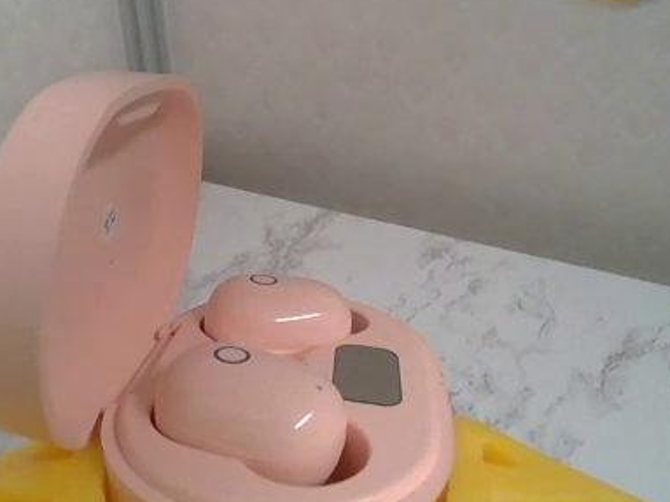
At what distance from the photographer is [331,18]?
68.6cm

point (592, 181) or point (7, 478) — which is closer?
point (7, 478)

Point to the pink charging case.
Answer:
(74, 254)

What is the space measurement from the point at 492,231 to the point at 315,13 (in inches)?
11.51

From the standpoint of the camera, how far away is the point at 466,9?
0.634 meters

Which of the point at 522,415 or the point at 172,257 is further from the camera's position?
the point at 522,415

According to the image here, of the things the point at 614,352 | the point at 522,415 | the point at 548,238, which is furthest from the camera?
the point at 548,238

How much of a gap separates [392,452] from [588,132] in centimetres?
63.7

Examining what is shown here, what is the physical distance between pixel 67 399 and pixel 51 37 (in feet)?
2.198

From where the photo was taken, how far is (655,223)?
2.216 feet

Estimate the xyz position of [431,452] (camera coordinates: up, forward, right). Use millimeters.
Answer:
(-21, 72, 10)

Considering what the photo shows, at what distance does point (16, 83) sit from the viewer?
61.9 centimetres

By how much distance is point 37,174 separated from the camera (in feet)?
0.188

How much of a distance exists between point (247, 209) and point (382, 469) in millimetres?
663

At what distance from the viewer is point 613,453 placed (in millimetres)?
469

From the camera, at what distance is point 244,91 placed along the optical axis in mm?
774

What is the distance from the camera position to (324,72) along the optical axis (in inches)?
28.46

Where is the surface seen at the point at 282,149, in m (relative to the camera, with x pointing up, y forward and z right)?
(0.118, 0.796, -0.062)
